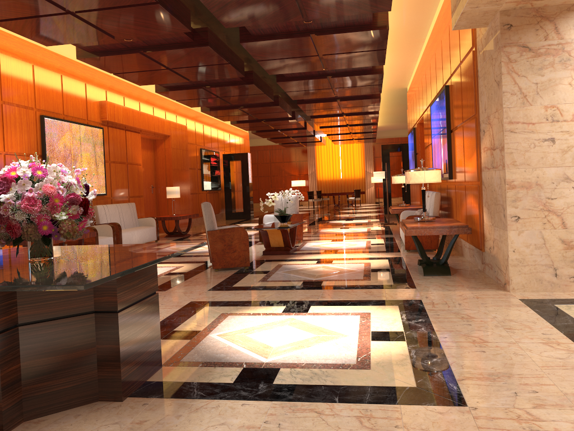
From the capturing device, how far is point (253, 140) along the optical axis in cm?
3049

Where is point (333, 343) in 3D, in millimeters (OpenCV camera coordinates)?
(332, 1050, 3525)

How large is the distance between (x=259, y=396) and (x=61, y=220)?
1.61m

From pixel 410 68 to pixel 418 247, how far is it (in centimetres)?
863

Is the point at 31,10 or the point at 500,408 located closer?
the point at 500,408

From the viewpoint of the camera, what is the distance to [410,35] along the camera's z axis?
1036cm

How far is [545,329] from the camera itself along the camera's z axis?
11.9ft

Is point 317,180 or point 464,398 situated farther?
point 317,180

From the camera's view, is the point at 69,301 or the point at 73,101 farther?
the point at 73,101

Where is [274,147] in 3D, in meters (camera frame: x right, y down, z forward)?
(-0.73, -2.94, 30.25)

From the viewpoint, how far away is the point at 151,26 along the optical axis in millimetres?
6410

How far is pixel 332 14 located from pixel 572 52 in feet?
9.20

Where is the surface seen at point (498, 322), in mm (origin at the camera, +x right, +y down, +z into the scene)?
(1641, 986, 3851)

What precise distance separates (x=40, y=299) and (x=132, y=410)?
0.75 metres

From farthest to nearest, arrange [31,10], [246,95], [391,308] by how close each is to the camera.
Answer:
[246,95] → [31,10] → [391,308]

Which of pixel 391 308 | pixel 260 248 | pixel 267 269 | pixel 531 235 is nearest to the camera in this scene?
pixel 391 308

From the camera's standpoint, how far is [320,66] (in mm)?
8994

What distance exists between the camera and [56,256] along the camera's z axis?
3.22 m

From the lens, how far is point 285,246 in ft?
27.7

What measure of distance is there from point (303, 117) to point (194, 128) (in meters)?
6.59

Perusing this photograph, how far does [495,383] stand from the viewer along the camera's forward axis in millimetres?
2715

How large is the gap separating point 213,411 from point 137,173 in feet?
34.1

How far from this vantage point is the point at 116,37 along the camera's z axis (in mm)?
7130
